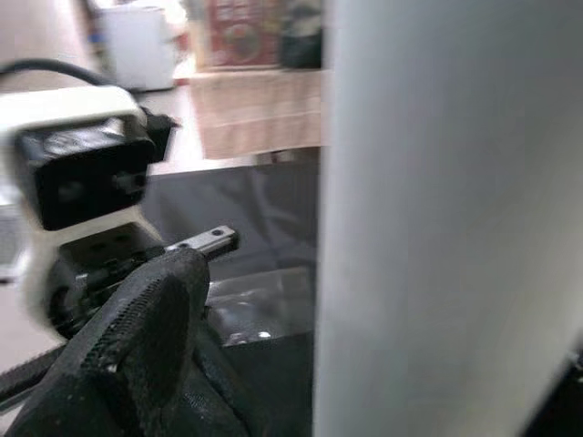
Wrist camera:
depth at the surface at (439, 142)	6.0 cm.
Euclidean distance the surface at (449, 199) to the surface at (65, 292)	16.2 cm.
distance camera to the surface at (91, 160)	12.5 cm.
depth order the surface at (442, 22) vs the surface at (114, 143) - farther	The surface at (114, 143).
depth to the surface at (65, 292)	15.4 cm.
